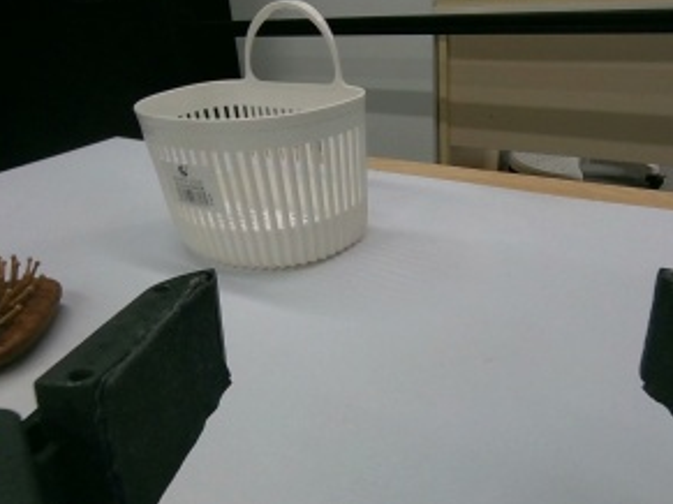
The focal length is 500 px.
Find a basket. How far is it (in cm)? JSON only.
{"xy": [253, 139], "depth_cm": 28.2}
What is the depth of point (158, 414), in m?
0.072
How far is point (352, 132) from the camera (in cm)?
31.7
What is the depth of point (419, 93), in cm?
150.8
